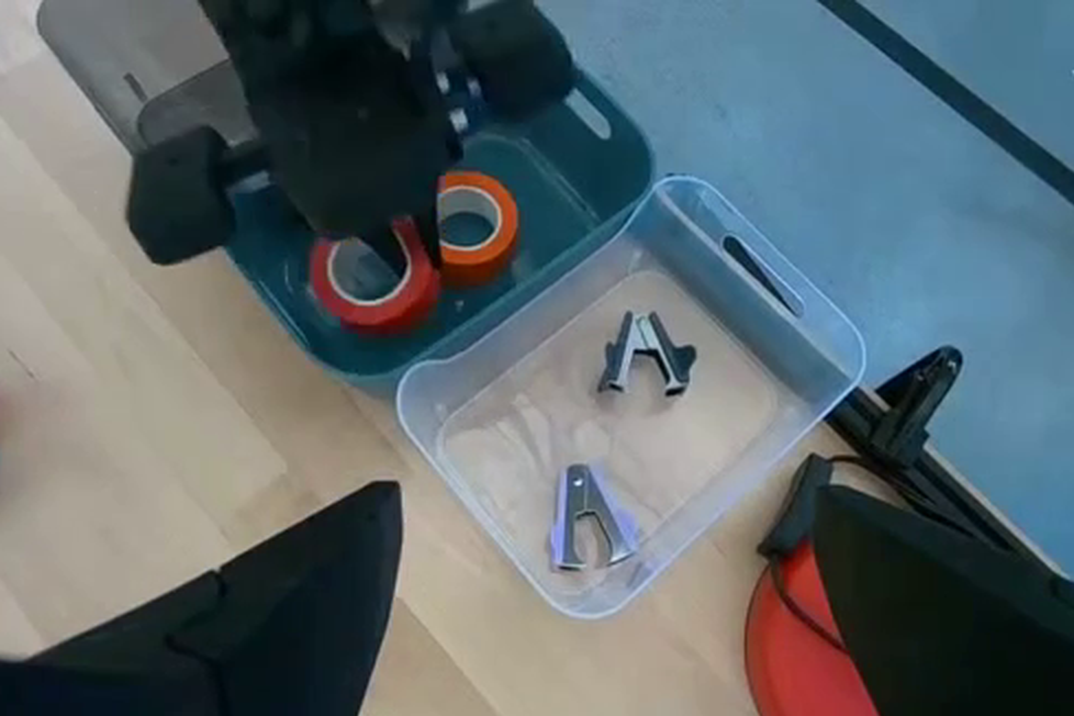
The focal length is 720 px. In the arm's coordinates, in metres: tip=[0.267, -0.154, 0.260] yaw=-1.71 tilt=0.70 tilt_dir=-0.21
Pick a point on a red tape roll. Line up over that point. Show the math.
Red tape roll: at (387, 315)
Going straight down, the gripper lands at: (538, 603)
Error right in the image ≈ -0.081 m
Error up in the image ≈ 0.139 m
Image right, in the arm's axes = (cos(yaw), sin(yaw)) = (cos(-1.71), sin(-1.71)) = (-0.139, -0.990)
Image up, in the arm's axes = (-sin(yaw), cos(yaw)) = (0.990, -0.139)
Move = error right * image right + error up * image up = -0.081 * (-0.139, -0.990) + 0.139 * (0.990, -0.139) = (0.149, 0.061) m
Goal = tip + move = (0.267, -0.154) + (0.149, 0.061) = (0.416, -0.093) m
Length of the move = sqrt(0.149^2 + 0.061^2) = 0.161 m
Lined up before the move (within 0.02 m)? 0.161 >= 0.02, so no
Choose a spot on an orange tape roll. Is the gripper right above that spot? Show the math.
Orange tape roll: at (471, 189)
Going straight down, the gripper lands at: (538, 603)
Error right in the image ≈ -0.042 m
Error up in the image ≈ 0.225 m
Image right, in the arm's axes = (cos(yaw), sin(yaw)) = (cos(-1.71), sin(-1.71)) = (-0.139, -0.990)
Image up, in the arm's axes = (-sin(yaw), cos(yaw)) = (0.990, -0.139)
Move = error right * image right + error up * image up = -0.042 * (-0.139, -0.990) + 0.225 * (0.990, -0.139) = (0.229, 0.010) m
Goal = tip + move = (0.267, -0.154) + (0.229, 0.010) = (0.496, -0.144) m
Length of the move = sqrt(0.229^2 + 0.010^2) = 0.229 m
Lined up (within 0.02 m)? 0.229 >= 0.02, so no
